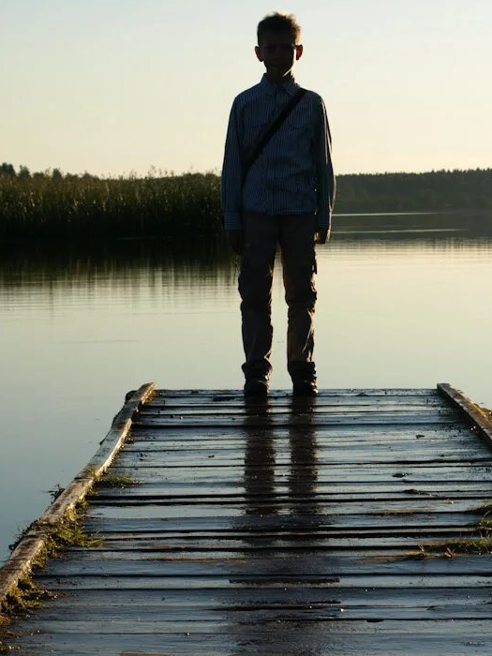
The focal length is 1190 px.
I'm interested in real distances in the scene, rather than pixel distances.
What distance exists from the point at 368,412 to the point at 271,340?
2.24 feet

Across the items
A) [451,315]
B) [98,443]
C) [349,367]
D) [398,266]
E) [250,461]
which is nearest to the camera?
[250,461]

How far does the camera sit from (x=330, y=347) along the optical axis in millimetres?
12963

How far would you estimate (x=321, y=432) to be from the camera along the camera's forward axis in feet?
19.8

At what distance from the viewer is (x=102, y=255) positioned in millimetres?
25462

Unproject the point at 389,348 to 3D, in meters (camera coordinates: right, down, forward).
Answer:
(1.53, 0.22, 12.75)

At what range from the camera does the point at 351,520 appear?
13.8 feet

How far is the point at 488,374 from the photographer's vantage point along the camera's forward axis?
10948 mm

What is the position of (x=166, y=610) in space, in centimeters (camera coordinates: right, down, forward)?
(-22, 77, 324)

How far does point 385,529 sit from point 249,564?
0.63m

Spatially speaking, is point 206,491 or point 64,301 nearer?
point 206,491

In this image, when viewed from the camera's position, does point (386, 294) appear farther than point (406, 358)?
Yes

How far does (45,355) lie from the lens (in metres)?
12.3

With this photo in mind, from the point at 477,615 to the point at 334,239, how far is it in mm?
37783

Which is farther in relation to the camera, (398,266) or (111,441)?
(398,266)

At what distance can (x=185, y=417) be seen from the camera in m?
6.62

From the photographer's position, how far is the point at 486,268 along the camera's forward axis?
23.4 m

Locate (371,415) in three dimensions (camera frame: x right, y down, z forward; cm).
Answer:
(69, 48, 657)

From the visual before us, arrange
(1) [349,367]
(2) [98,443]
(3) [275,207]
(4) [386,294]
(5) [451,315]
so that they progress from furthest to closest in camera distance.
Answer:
(4) [386,294]
(5) [451,315]
(1) [349,367]
(2) [98,443]
(3) [275,207]

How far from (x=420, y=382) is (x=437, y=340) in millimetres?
2961

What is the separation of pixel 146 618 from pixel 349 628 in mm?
544

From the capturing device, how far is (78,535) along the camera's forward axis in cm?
400

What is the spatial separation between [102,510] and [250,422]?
1.94 meters
